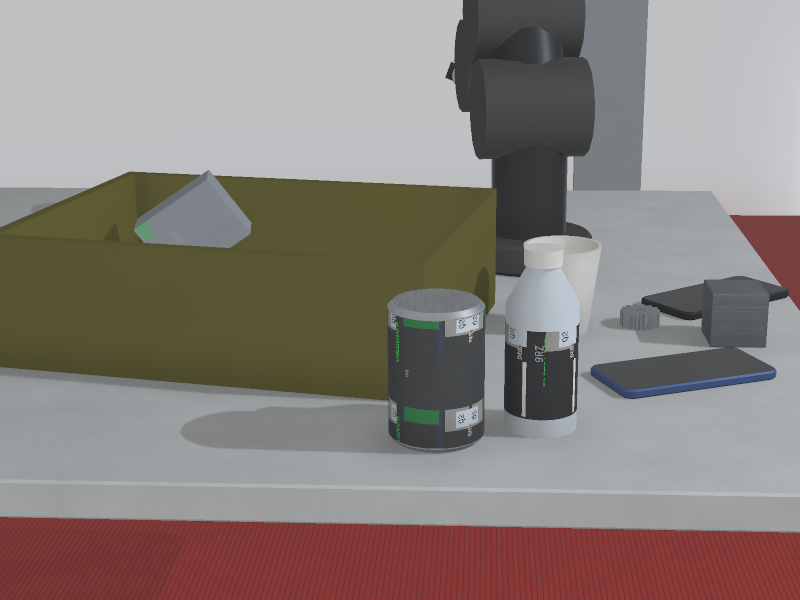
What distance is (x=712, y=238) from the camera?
1690 mm

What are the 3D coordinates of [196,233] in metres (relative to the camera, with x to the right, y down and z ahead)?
(-0.204, -0.067, 1.403)

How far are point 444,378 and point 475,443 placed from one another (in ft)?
0.23

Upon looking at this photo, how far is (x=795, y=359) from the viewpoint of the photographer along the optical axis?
1.25 m

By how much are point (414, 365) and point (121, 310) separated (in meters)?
0.30

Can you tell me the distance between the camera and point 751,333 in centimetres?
128.4

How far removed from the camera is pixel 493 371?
123.0 centimetres

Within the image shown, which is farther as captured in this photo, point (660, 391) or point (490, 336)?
point (490, 336)

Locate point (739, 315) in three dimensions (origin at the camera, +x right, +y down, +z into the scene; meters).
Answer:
(0.311, 0.014, 1.280)

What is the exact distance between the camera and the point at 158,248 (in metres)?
1.18

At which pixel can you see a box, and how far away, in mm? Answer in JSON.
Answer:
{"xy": [195, 217], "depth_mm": 1395}

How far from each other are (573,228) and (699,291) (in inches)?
8.06

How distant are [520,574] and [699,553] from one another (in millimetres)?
372

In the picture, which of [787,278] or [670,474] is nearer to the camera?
[670,474]

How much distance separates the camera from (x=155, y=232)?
1399 millimetres

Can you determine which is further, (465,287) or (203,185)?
(203,185)

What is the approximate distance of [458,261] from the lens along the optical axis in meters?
1.25

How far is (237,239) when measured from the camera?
4.620 feet

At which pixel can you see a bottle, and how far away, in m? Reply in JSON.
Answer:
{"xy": [541, 348], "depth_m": 1.059}
